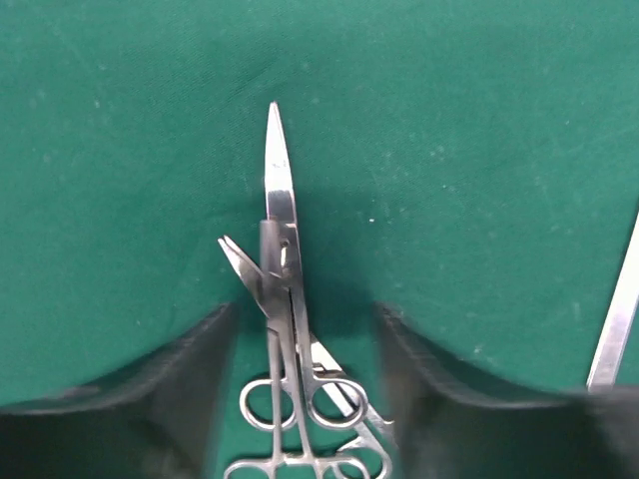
The point at (570, 213) lies at roughly 148 mm from the camera.
The nearer to the camera, of the point at (356, 263) and the point at (139, 399), is the point at (139, 399).
Comparing how far the point at (377, 456) and the point at (340, 151) are from the camera, the nearer is the point at (340, 151).
The camera is separated from the point at (67, 61) by 131 mm.
